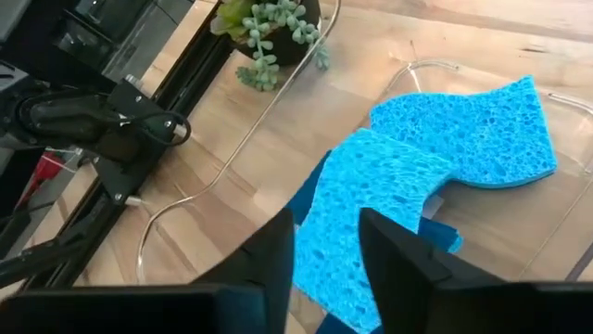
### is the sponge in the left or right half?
Right

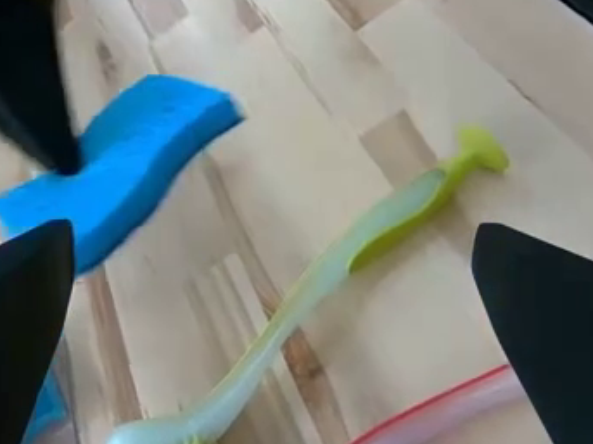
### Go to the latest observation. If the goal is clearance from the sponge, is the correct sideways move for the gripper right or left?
Right

